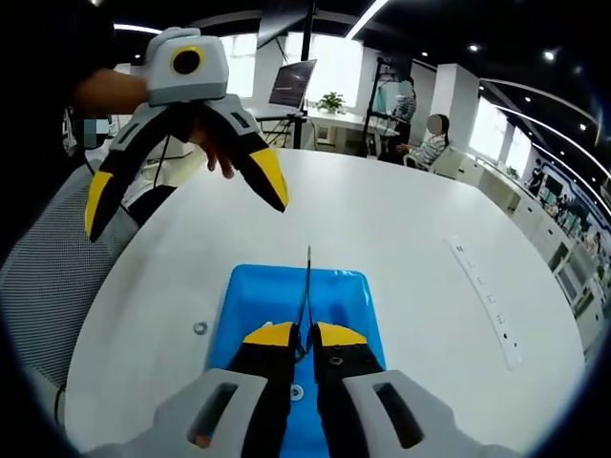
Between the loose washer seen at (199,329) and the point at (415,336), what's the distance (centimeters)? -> 23.3 centimetres
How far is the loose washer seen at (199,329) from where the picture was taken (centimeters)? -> 16.6 centimetres
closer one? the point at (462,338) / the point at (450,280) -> the point at (462,338)
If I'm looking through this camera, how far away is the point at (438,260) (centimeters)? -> 28.6 centimetres
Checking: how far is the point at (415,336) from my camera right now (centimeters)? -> 18.3 centimetres
